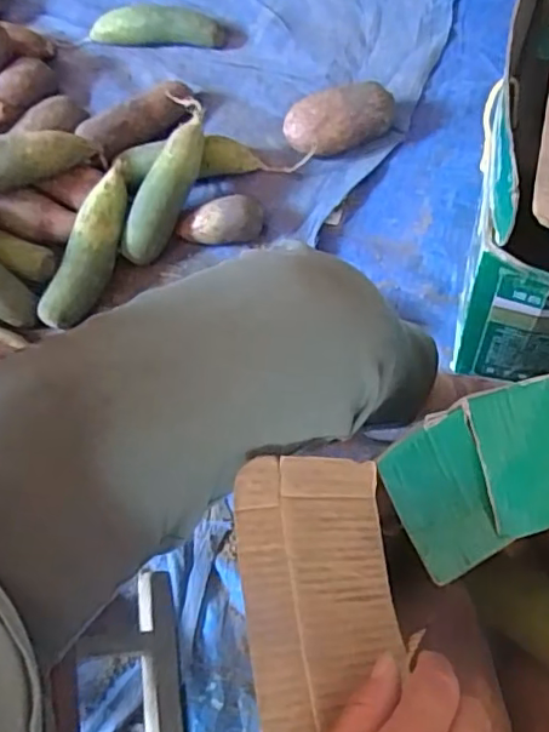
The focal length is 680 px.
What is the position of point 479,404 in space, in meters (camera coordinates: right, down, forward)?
(0.129, 0.024, 0.403)

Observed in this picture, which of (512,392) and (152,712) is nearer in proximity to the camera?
(512,392)

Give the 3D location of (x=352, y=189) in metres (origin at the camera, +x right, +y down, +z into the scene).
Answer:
(0.113, -0.238, 0.904)

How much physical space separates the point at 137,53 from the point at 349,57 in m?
0.304

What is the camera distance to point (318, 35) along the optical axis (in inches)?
38.99

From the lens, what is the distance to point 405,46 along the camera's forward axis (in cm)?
97.1

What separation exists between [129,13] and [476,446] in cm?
84.0

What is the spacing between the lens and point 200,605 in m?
0.723

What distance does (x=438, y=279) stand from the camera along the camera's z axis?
83.6 centimetres

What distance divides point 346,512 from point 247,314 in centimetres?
12.7

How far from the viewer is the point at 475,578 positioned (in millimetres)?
526

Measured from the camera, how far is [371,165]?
914 millimetres

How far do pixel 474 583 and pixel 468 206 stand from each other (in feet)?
1.720

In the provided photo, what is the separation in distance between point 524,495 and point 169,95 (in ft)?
2.326

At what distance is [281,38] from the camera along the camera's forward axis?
979 millimetres

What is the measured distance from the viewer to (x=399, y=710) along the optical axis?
270 mm

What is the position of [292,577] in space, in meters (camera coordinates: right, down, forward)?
(0.013, 0.105, 0.339)

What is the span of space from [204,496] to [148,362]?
0.287ft

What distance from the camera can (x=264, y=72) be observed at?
98.0 centimetres
